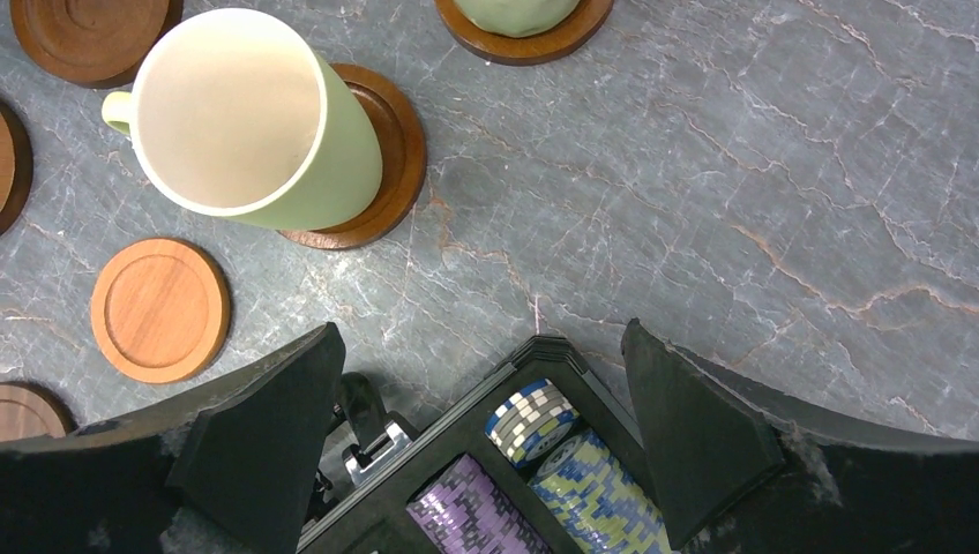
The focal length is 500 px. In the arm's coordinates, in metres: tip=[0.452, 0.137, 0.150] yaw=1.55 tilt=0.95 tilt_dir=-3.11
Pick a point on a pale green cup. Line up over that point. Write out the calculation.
Pale green cup: at (243, 115)
Where the gripper would land: (502, 321)
Gap right in the image ≈ -0.124 m
Gap up in the image ≈ 0.100 m
Image right, in the arm's axes = (cos(yaw), sin(yaw)) = (cos(1.55), sin(1.55)) = (0.021, 1.000)
Image up, in the arm's axes = (-sin(yaw), cos(yaw)) = (-1.000, 0.021)
Move = gap right * image right + gap up * image up = -0.124 * (0.021, 1.000) + 0.100 * (-1.000, 0.021) = (-0.103, -0.122) m
New position = tip + move = (0.452, 0.137) + (-0.103, -0.122) = (0.349, 0.015) m
Length of the move = sqrt((-0.103)^2 + (-0.122)^2) = 0.160 m
Lined up already (within 0.02 m)? 0.160 >= 0.02, so no
